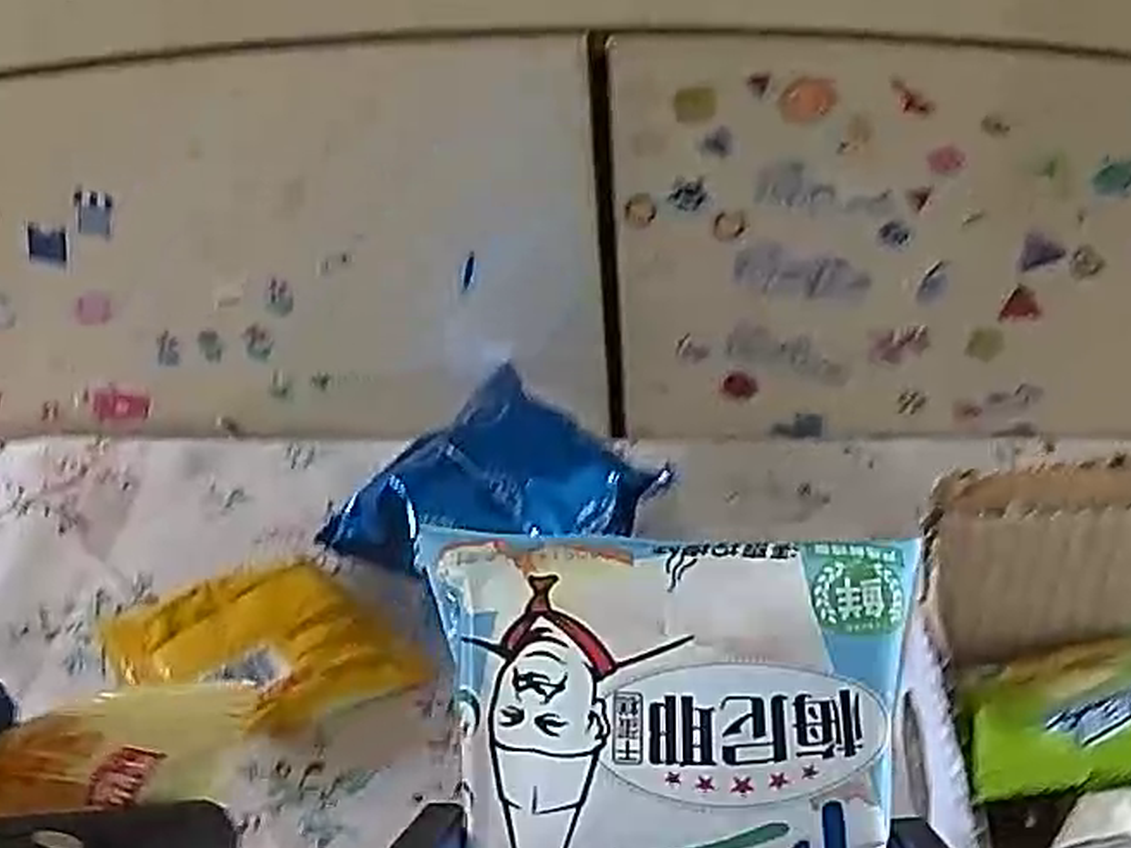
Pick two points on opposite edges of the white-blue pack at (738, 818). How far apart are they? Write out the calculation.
Actual size ≈ 4.5 cm
Endpoints: (468, 824), (890, 816)
Size in the image = sqrt((890 - 468)^2 + (824 - 816)^2) = 422 px
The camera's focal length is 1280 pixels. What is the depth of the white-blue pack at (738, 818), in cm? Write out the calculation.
Distance = focal length * actual size / size in the image = 1280 * 4.5 / 422 = 13.6 cm
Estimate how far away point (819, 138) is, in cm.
37.5
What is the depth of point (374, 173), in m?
0.389
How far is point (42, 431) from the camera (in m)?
0.471
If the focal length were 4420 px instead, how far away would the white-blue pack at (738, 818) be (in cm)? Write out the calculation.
Distance = focal length * actual size / size in the image = 4420 * 4.5 / 422 = 47.1 cm
